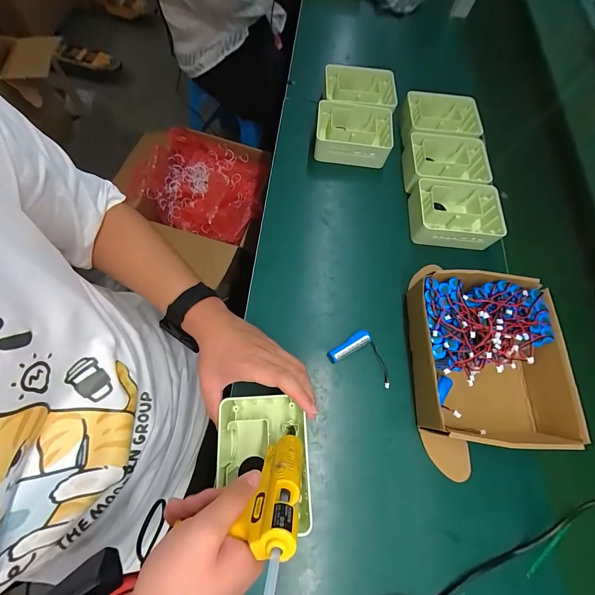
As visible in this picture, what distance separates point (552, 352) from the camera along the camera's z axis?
0.388 metres

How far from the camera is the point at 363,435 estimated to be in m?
0.386

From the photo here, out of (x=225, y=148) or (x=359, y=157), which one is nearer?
(x=359, y=157)

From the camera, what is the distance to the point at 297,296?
447 millimetres

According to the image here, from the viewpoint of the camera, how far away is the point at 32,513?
0.268 m

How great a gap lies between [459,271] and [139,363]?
458mm

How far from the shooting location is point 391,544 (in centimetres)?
34.0

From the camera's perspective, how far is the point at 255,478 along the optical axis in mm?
276

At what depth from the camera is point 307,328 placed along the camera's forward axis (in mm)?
430

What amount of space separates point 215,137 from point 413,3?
2.337ft

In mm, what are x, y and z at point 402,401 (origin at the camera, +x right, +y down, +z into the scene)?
(150, 148, 403)

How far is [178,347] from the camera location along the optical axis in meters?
0.455

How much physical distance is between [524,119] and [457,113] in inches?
24.74

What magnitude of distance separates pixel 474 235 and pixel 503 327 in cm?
17.8

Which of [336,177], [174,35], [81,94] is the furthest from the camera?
[81,94]

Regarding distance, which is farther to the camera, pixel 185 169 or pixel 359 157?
pixel 185 169

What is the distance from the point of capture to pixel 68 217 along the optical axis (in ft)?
1.009

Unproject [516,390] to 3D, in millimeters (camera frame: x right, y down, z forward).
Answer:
(322, 136, 415)

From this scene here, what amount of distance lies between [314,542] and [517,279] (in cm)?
44.1

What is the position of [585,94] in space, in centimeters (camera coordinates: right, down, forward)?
(85.0, -60.2, 83.4)

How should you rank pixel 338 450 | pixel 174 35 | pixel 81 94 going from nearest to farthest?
1. pixel 338 450
2. pixel 174 35
3. pixel 81 94

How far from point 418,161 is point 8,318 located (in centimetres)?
63.4

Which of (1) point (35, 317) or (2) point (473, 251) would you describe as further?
(2) point (473, 251)
